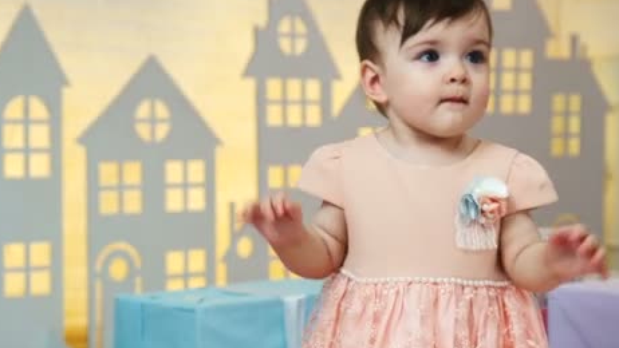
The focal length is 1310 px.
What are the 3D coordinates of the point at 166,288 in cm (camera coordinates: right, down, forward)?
(-28, 23, 260)

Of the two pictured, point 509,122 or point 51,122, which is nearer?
point 51,122

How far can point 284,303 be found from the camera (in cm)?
216

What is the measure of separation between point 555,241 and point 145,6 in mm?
1399

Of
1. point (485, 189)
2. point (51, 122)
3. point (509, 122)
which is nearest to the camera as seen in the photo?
point (485, 189)

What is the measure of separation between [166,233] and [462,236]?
118cm

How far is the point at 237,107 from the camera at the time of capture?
8.81 feet

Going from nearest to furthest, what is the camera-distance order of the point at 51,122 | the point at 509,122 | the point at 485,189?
the point at 485,189
the point at 51,122
the point at 509,122

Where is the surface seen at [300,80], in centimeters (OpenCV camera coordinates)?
(-2, -19, 269)

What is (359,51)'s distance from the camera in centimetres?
161

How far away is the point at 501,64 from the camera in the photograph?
2.95m

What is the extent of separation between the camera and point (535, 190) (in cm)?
153

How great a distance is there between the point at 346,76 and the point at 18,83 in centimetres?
72

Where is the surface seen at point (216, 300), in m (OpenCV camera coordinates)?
(-0.15, 0.21, 2.13)

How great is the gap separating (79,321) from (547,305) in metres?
0.90

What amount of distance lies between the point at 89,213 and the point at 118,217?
2.3 inches

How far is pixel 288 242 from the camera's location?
4.87 ft

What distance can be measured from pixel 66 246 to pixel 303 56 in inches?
24.2

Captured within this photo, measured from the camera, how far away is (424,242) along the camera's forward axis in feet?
4.90

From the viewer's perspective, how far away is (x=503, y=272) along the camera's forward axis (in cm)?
153

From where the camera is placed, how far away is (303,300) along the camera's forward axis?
2.17 m

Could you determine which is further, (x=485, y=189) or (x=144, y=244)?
(x=144, y=244)

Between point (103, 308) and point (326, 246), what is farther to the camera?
point (103, 308)
